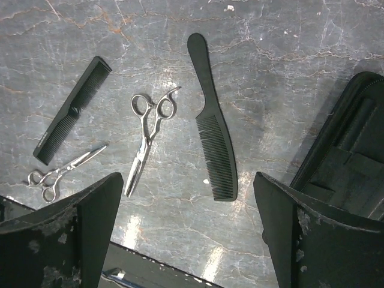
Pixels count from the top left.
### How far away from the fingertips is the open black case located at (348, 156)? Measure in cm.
20cm.

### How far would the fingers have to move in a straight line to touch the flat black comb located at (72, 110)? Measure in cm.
24cm.

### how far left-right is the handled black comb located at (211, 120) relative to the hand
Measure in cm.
3cm right.

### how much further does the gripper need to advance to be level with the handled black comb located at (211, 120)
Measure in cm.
12cm.

